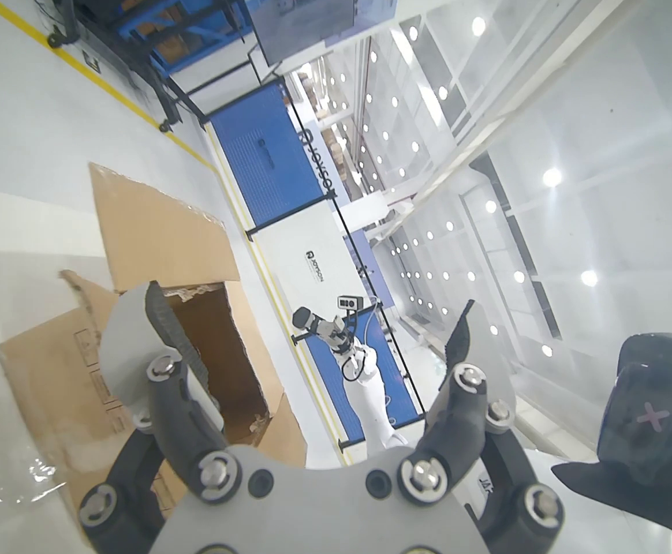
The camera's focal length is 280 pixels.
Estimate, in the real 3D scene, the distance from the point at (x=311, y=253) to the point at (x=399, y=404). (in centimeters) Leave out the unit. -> 211
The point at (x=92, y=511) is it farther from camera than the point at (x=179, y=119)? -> No
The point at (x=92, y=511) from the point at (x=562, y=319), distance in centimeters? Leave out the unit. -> 611
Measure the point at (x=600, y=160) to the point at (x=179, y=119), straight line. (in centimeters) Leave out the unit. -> 506
